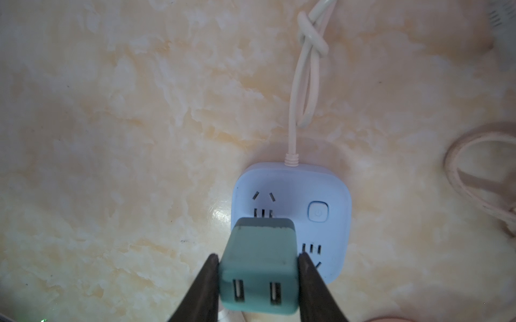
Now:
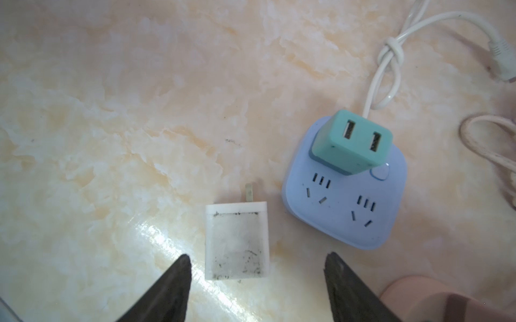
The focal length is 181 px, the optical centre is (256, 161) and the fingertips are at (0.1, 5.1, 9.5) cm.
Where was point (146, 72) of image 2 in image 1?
[89, 198]
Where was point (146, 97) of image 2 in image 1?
[101, 221]
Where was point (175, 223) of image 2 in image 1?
[171, 310]
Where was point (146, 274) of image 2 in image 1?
out of view
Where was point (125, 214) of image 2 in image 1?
[137, 309]
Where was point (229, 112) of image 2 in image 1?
[173, 215]
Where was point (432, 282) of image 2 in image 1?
out of view
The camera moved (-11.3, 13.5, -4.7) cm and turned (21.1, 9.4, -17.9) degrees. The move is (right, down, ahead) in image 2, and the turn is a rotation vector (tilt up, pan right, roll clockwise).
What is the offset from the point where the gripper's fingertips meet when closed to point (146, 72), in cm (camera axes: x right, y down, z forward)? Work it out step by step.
Same point in image 1: (89, 198)
Lens distortion: small
Corrected for the turn = (89, 198) rotated by (-21.1, -9.4, 17.9) degrees = (-18, 211)
Disparity in x = -18 − 146 = -164 px
Pixels from centre = -18 − 256 = -274 px
Depth = (focal length × move right − pixels from centre × move ahead) ÷ disparity = (181 × (-11.3) − (-274) × (-4.7)) ÷ (-164) = (-2045.3 − 1287.8) ÷ (-164) = -3333.1 ÷ (-164) = 20.3 cm
Right of the camera ≈ -12.3 cm
Down from the camera ≈ -9.4 cm
From the fingertips = (right, down, depth) − fingertips = (-12.3, -9.4, 20.3) − (0.1, 5.1, 9.5) = (-12.4, -14.5, 10.8) cm
If I closed now, would that point be between the fingertips? no
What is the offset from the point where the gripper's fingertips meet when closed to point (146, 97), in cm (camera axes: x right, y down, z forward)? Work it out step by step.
Same point in image 1: (101, 221)
Lens distortion: small
Corrected for the turn = (101, 221) rotated by (-21.1, -9.4, 17.9) degrees = (-27, 248)
Disparity in x = -27 − 146 = -173 px
Pixels from centre = -27 − 256 = -283 px
Depth = (focal length × move right − pixels from centre × move ahead) ÷ disparity = (181 × (-11.3) − (-283) × (-4.7)) ÷ (-173) = (-2045.3 − 1330.1) ÷ (-173) = -3375.4 ÷ (-173) = 19.5 cm
Right of the camera ≈ -11.8 cm
Down from the camera ≈ -6.5 cm
From the fingertips = (right, down, depth) − fingertips = (-11.8, -6.5, 19.5) − (0.1, 5.1, 9.5) = (-11.9, -11.6, 10.0) cm
If I closed now, would that point be between the fingertips? no
